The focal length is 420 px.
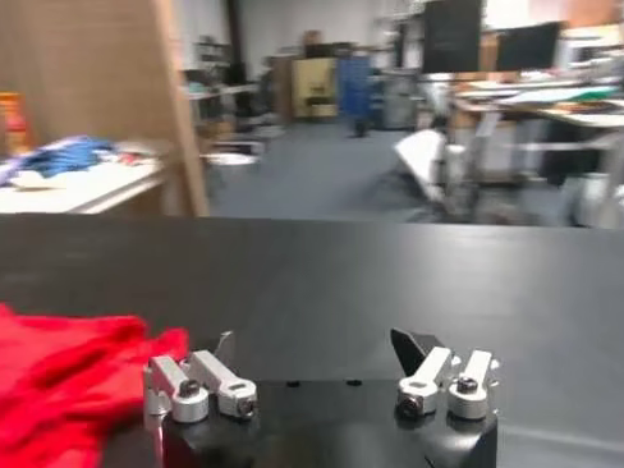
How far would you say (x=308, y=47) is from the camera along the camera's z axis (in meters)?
6.194

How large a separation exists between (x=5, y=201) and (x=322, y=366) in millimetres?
816

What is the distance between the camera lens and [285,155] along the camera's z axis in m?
4.768

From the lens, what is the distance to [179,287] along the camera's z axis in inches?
18.09

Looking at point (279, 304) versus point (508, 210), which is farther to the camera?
point (508, 210)

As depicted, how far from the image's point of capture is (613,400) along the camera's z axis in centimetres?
29.0

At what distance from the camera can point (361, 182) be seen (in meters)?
3.657

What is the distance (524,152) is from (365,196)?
132.9 cm

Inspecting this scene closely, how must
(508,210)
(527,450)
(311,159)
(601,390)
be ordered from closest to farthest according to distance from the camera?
(527,450) → (601,390) → (508,210) → (311,159)

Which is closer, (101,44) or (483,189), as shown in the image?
(101,44)

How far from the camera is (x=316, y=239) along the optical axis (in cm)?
55.6

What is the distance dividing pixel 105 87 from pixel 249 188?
2.273 meters

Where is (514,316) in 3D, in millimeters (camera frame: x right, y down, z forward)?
(181, 74, 382)

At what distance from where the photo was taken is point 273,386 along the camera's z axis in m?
0.164

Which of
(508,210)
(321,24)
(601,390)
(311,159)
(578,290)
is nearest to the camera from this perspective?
(601,390)

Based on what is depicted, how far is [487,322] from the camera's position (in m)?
0.375

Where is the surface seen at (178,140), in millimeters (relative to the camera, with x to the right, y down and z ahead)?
(-469, -328, 1457)

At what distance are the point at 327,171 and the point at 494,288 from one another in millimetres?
3664

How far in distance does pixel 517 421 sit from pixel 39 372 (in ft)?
1.097

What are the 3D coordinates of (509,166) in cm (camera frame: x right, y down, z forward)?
(161.8, -55.0, 352.7)

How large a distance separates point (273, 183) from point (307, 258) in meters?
3.305

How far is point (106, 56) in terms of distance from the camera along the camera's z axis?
4.490ft

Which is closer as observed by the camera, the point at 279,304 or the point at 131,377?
the point at 131,377
